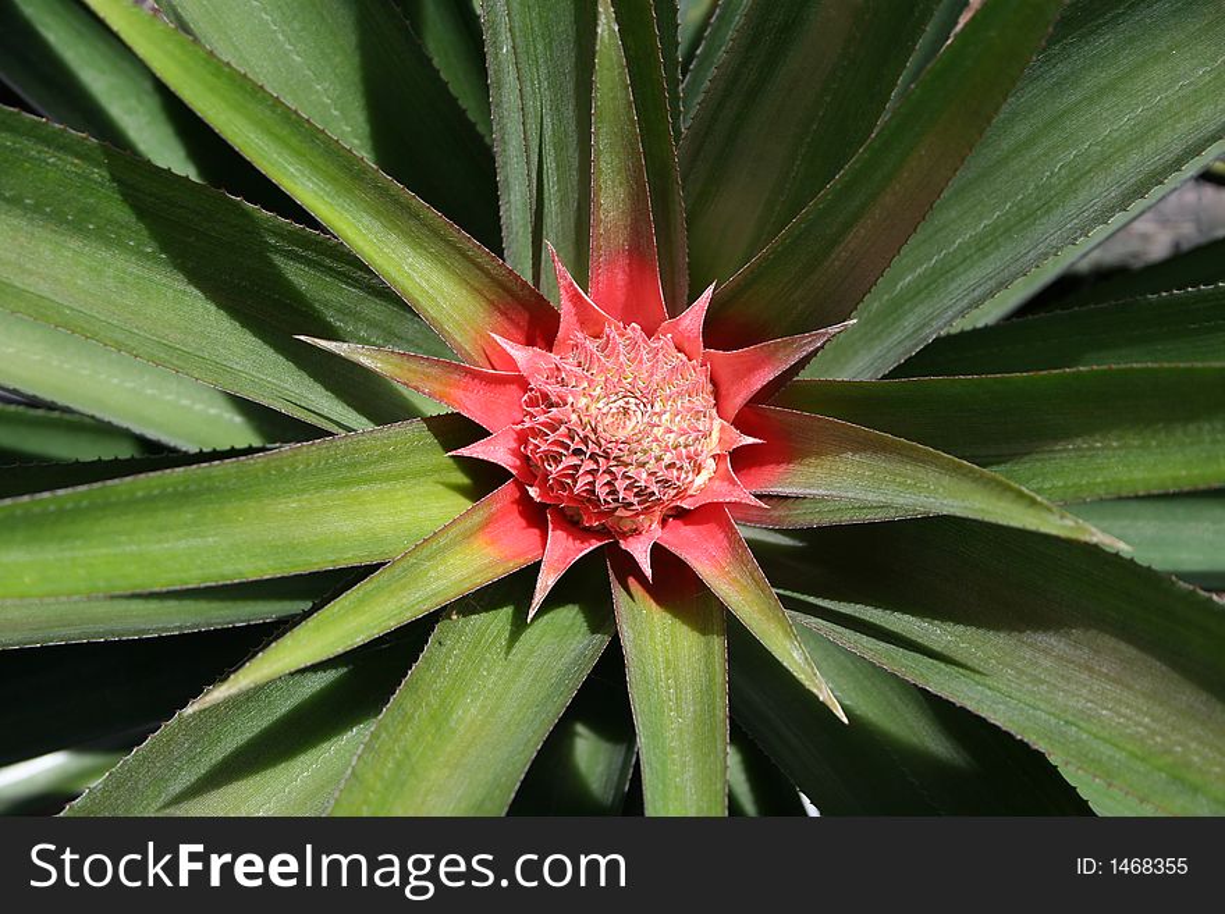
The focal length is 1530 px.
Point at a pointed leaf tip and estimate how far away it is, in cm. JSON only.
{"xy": [443, 381], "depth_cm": 44.6}
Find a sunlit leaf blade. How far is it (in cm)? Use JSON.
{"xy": [883, 473], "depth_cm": 41.4}
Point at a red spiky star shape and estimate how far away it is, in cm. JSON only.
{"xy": [613, 419], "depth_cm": 43.6}
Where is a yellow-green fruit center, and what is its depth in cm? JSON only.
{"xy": [621, 430], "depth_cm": 43.6}
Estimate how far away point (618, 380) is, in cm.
44.4
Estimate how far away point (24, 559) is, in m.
0.385
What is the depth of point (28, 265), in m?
0.455
